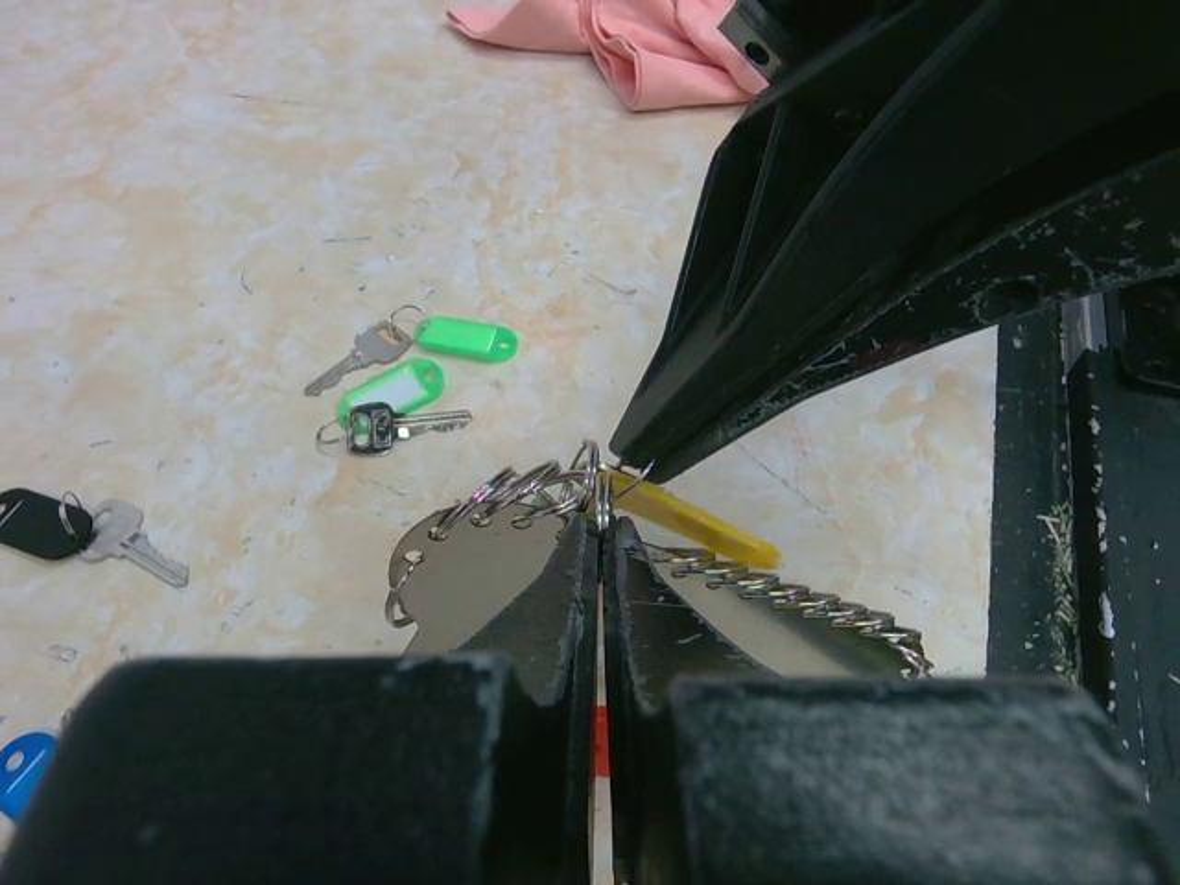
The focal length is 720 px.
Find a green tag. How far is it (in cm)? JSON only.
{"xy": [452, 336], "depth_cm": 33.3}
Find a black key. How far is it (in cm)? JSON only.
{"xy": [34, 530], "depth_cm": 27.0}
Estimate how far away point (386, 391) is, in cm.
31.4
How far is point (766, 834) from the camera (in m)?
0.029
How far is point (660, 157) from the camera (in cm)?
42.8
